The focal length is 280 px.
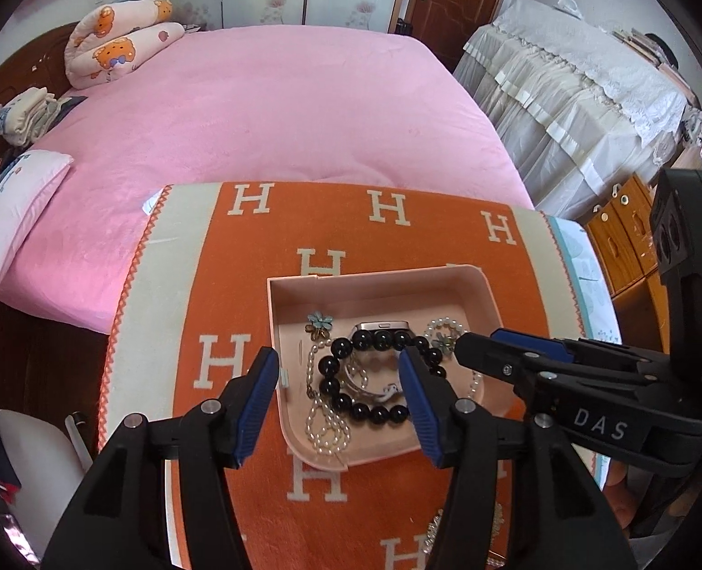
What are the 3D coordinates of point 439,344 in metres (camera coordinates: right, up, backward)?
(0.076, -0.051, -0.227)

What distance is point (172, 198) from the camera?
0.26 m

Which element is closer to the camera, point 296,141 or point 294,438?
point 294,438

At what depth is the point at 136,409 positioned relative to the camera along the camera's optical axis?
0.542 feet

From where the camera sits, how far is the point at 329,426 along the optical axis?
189mm

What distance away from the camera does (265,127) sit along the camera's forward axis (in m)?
0.54

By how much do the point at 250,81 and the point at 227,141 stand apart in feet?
1.15

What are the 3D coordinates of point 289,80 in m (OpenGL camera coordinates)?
(-0.181, 0.622, -0.668)

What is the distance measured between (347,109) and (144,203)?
1.731 feet

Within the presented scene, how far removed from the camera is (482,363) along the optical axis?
12.2cm

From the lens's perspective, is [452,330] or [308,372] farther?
[452,330]

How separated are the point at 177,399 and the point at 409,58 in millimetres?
1391

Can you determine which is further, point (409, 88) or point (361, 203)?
point (409, 88)

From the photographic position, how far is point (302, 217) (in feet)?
0.90

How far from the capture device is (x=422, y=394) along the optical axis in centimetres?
8.8

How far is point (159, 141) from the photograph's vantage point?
48.2 centimetres

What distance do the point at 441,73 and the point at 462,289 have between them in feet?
3.77
